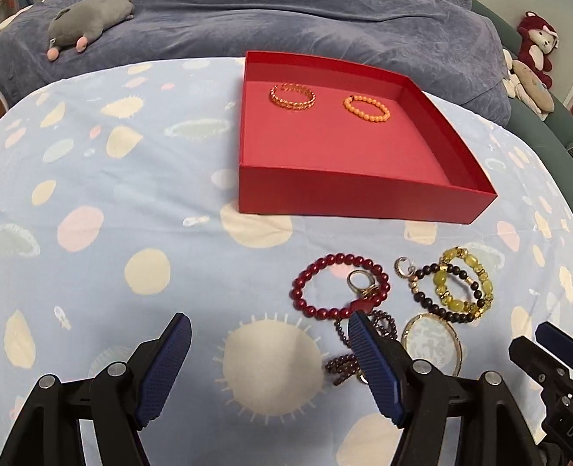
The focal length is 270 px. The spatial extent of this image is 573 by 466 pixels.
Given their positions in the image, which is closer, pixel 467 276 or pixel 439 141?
pixel 467 276

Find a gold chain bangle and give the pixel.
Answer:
(292, 96)

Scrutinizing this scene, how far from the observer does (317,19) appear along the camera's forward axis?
795 mm

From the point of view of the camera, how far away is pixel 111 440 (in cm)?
3.8

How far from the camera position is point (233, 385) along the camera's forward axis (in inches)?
5.31

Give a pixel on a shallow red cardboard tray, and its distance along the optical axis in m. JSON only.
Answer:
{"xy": [359, 204], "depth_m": 0.200}

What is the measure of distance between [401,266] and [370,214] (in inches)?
1.93

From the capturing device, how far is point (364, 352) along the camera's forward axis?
0.094m

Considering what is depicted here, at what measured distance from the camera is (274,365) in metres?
0.146

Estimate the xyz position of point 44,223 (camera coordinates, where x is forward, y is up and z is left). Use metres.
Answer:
(0.166, 0.011, 0.215)

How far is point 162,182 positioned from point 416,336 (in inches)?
9.21

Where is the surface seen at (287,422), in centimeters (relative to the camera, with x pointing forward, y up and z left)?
(12.7, -10.9, -0.2)

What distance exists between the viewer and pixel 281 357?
14.9 centimetres

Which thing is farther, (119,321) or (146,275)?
(146,275)

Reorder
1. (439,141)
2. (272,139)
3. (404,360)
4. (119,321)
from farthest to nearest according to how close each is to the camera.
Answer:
(439,141) > (272,139) > (119,321) > (404,360)

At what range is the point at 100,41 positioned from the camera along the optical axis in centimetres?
57.6

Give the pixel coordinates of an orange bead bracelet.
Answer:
(368, 108)

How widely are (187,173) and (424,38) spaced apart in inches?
49.37

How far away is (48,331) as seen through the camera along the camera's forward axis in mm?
122

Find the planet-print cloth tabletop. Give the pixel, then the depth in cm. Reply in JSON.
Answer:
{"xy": [137, 204], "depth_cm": 19.2}
